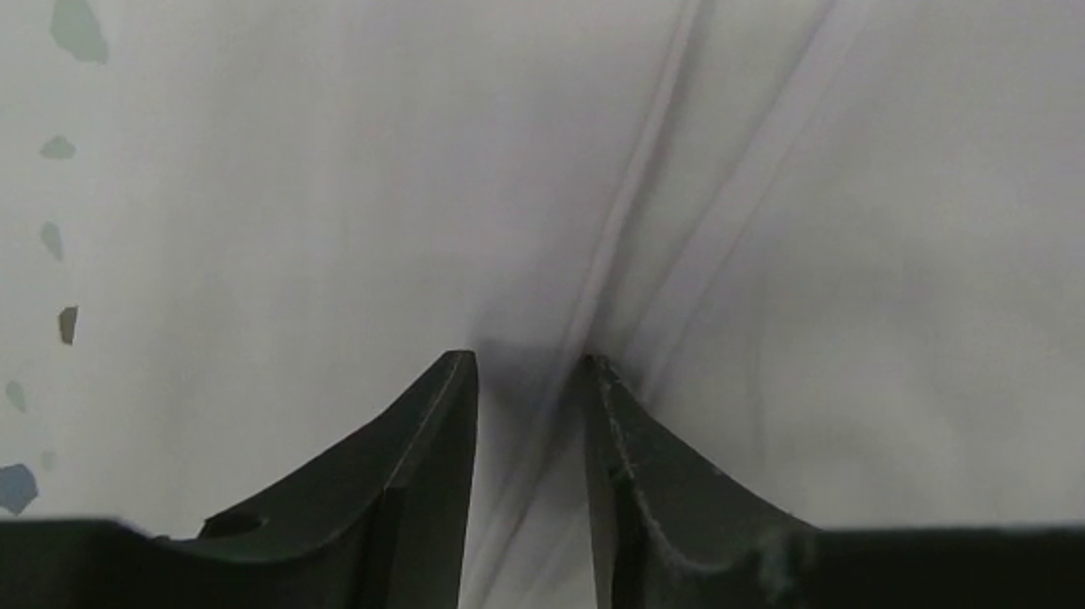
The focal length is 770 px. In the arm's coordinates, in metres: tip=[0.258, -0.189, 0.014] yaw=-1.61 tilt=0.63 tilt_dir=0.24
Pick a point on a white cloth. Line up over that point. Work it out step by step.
White cloth: at (756, 81)
Where the gripper would land: (537, 354)
Offset right in the image ≈ 0.040 m
Offset up in the image ≈ 0.055 m
Image right, in the arm's axes = (cos(yaw), sin(yaw)) = (cos(-1.61), sin(-1.61)) = (-0.039, -0.999)
Image up, in the arm's axes = (-sin(yaw), cos(yaw)) = (0.999, -0.039)
Move = offset right × image right + offset up × image up = 0.040 × (-0.039, -0.999) + 0.055 × (0.999, -0.039) = (0.053, -0.042) m
Goal = tip + move = (0.258, -0.189) + (0.053, -0.042) = (0.311, -0.231) m
Length of the move = √(0.053² + (-0.042)²) = 0.068 m
Lined up before moving (within 0.02 m)? 0.068 ≥ 0.02, so no
